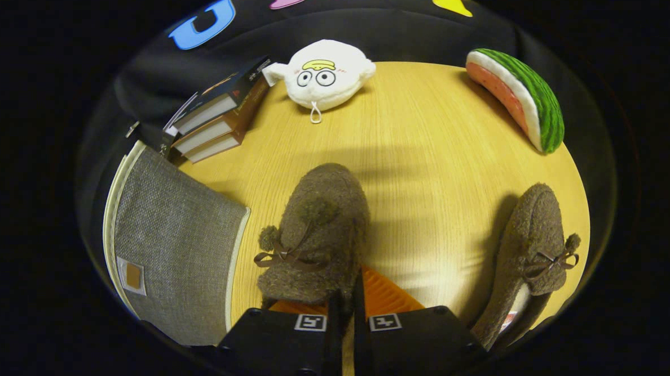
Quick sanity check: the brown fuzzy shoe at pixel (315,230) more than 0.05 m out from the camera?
yes

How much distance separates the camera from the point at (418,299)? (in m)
0.132

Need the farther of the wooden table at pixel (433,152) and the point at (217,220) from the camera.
wooden table at pixel (433,152)

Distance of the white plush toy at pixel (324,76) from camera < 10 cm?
no

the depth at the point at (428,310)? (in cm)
5.9

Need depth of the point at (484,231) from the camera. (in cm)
14.3

